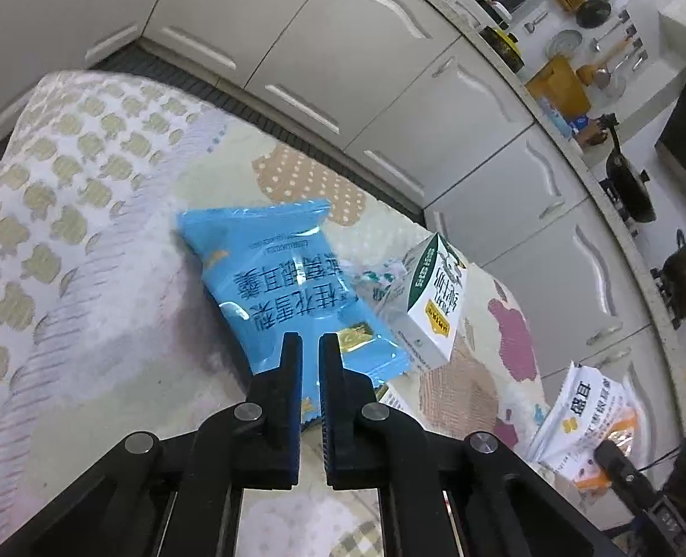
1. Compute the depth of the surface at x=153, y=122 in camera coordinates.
19.7 centimetres
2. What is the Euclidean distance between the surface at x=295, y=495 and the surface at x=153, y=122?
24.5 centimetres
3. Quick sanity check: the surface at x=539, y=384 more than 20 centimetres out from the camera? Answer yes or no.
yes
